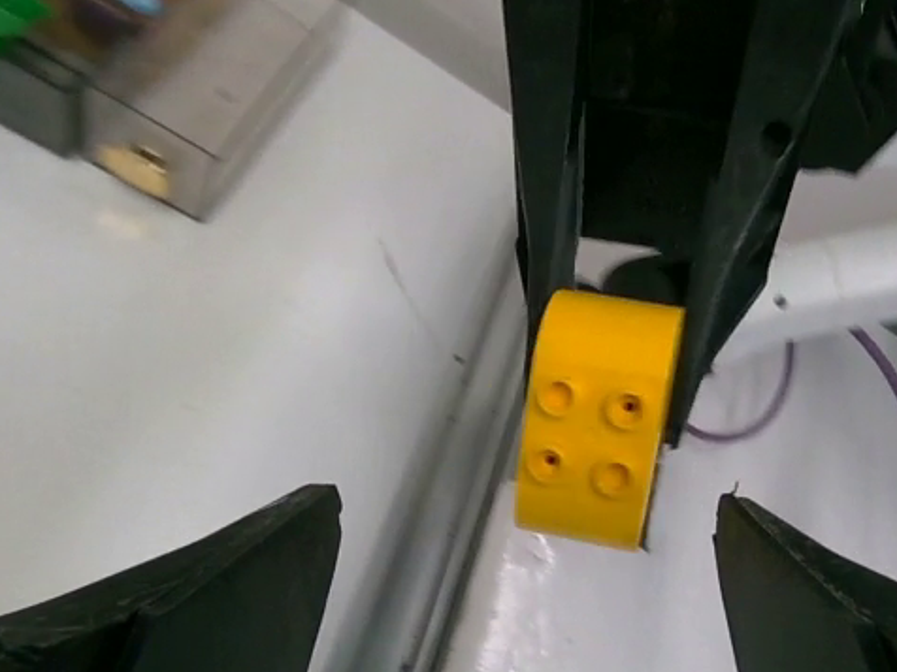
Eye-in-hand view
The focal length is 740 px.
The maximum extent of the yellow brick seen at (600, 418) is roughly 0.06 m.
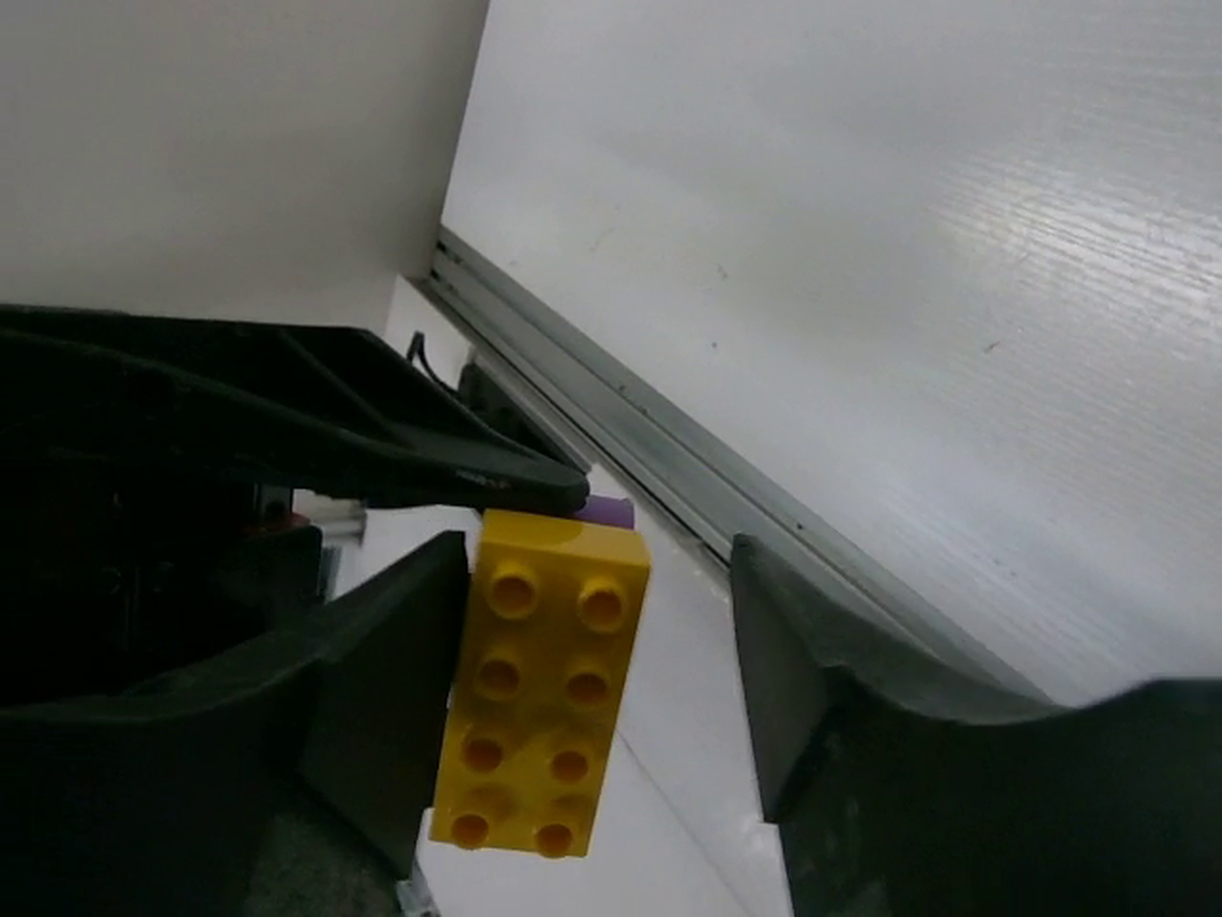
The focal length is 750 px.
The maximum extent of the yellow lego seen at (547, 705) is roughly 0.06 m.
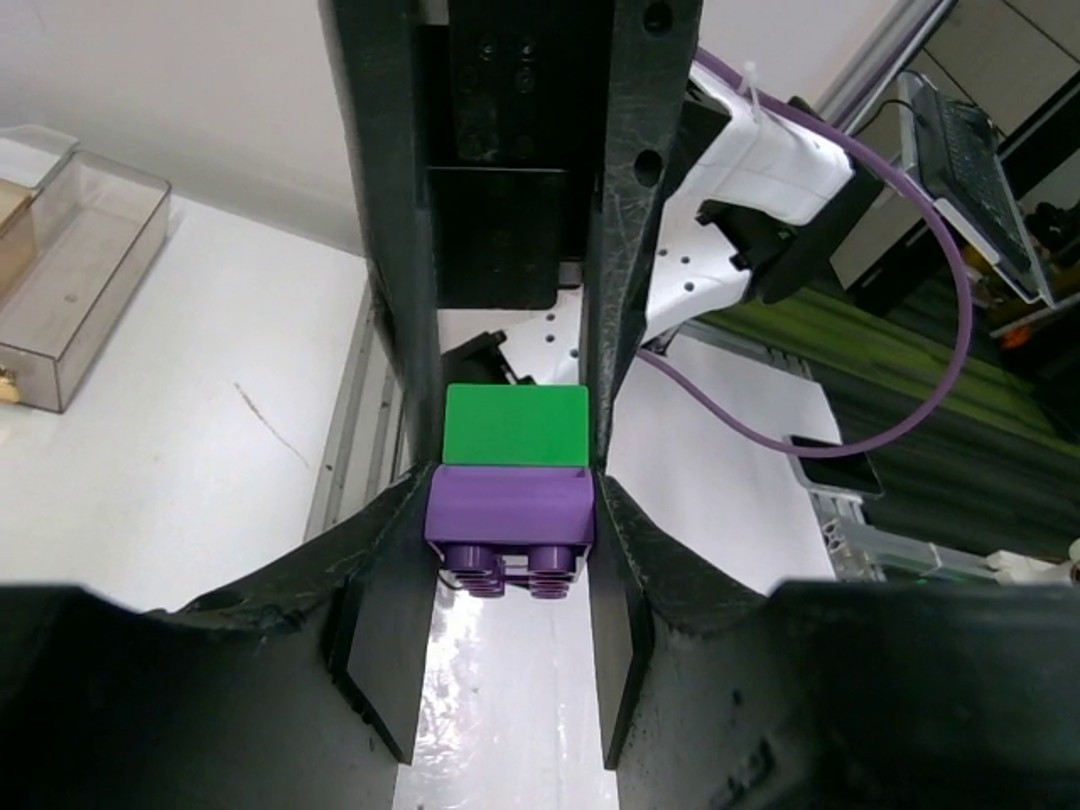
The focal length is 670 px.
The maximum extent of the green brick seen at (517, 426) is roughly 0.03 m.
